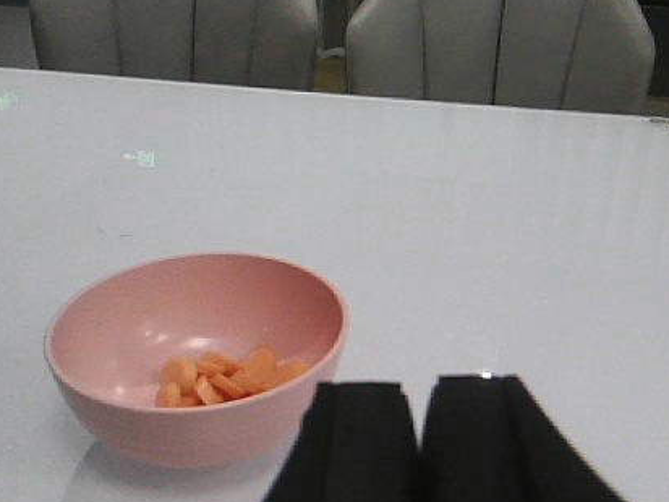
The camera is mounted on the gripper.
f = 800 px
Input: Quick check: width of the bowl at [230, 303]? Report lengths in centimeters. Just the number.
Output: 12.2
